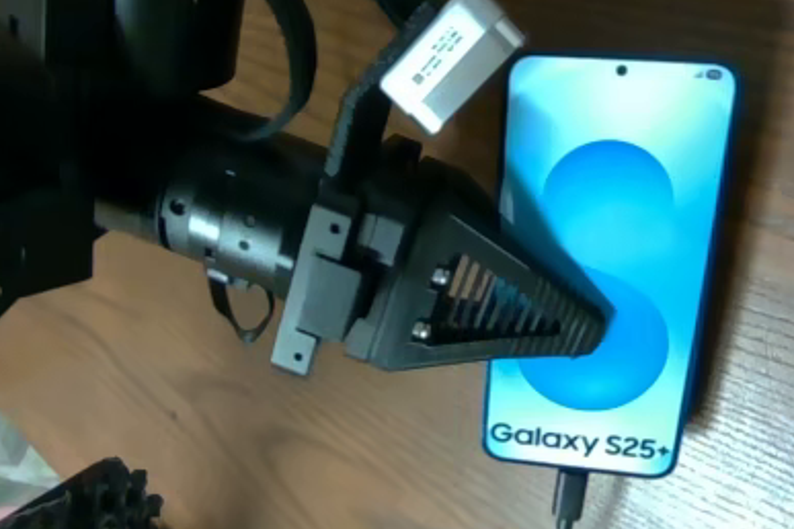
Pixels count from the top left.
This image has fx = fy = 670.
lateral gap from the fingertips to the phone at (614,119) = Right 5.5 centimetres.
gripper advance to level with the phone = 15.0 centimetres.
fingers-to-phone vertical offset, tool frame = Up 1.8 centimetres.
